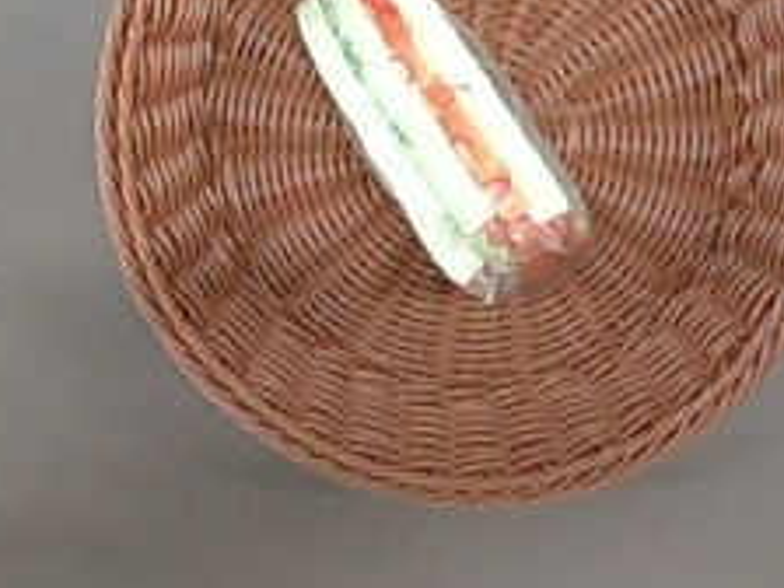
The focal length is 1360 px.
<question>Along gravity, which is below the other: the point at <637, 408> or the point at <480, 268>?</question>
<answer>point at <637, 408></answer>
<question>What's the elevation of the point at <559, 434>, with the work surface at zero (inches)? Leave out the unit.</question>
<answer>1.4</answer>
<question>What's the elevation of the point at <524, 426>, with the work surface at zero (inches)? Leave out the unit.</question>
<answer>1.2</answer>
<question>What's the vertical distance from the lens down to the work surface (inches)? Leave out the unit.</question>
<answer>22.7</answer>
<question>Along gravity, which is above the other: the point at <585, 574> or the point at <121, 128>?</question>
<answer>point at <121, 128></answer>
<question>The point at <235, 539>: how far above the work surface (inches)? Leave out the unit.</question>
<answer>0.0</answer>
